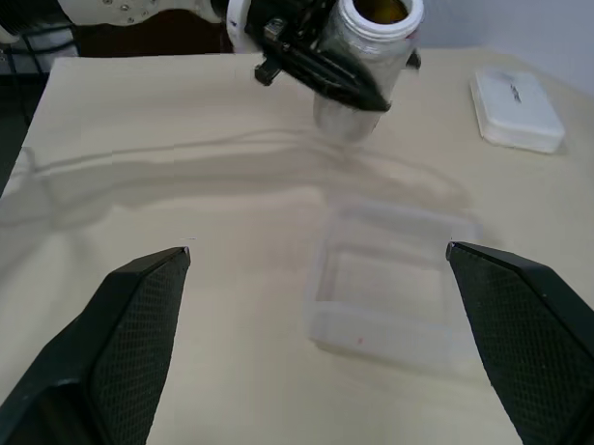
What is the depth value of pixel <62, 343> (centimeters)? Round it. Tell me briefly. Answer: Pixel <62, 343> sits 6 cm from the camera.
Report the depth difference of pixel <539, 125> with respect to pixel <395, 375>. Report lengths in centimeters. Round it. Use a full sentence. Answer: From the camera, pixel <539, 125> is more distant than pixel <395, 375> by 23 cm.
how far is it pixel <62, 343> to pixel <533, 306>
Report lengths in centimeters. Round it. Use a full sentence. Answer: In the real scene, pixel <62, 343> and pixel <533, 306> are separated by 8 cm, point to point.
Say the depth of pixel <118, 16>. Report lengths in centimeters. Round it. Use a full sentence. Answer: From the viewpoint of this photo, pixel <118, 16> is 25 cm away.
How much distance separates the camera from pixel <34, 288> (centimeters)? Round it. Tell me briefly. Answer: Measured from the camera, pixel <34, 288> is 26 cm away.
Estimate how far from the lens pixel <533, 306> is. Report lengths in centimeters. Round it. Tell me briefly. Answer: Judging by eye, pixel <533, 306> is 7 cm from the camera.
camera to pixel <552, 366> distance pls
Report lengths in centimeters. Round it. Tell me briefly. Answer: Pixel <552, 366> has a depth from the camera of 6 cm.
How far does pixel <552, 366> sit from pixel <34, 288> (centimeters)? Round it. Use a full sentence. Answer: The actual distance between pixel <34, 288> and pixel <552, 366> is close to 30 cm.
